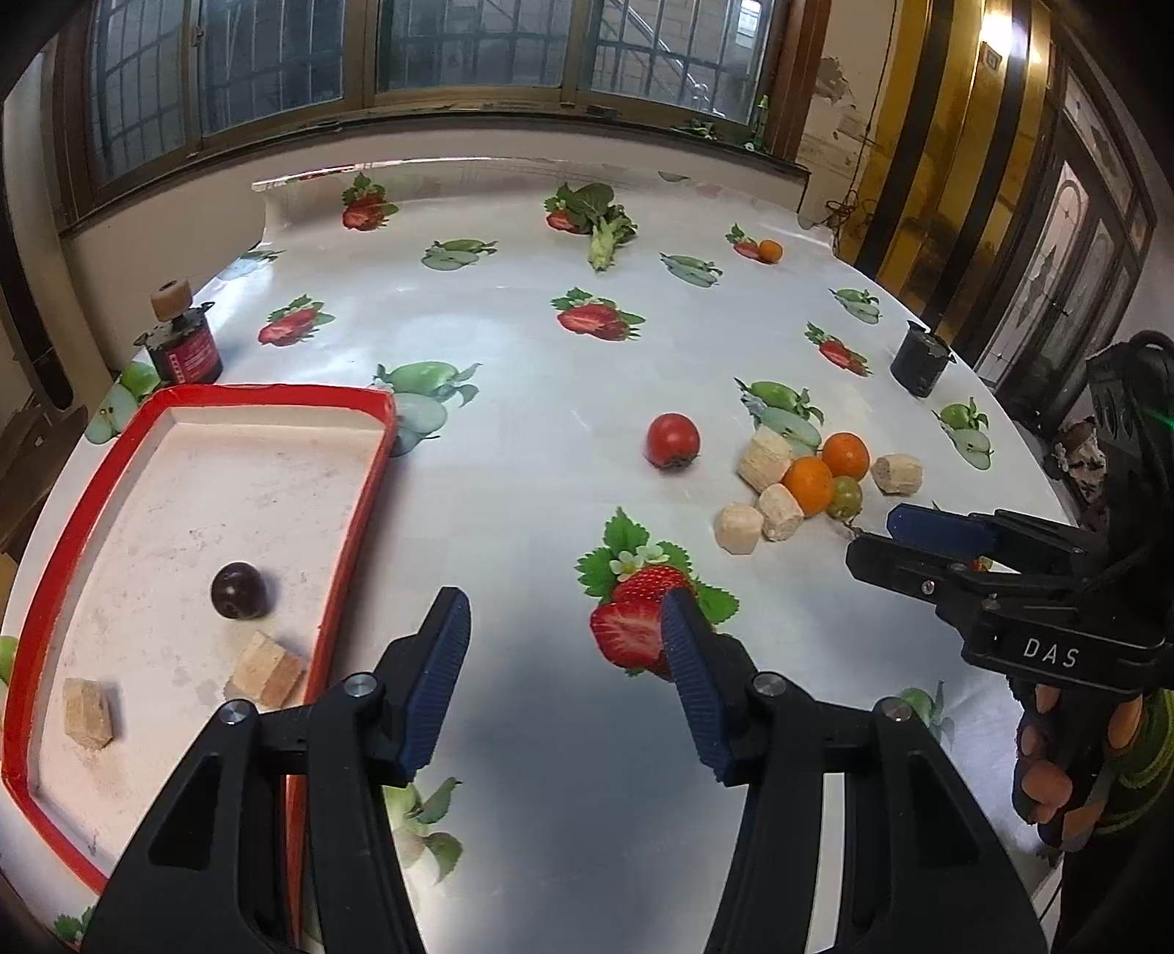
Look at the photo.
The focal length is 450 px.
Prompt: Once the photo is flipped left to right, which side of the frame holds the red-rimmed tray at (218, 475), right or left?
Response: Right.

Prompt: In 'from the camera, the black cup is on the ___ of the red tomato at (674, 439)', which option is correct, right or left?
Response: Right.

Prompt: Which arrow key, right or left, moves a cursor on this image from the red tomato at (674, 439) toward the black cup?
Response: Right.

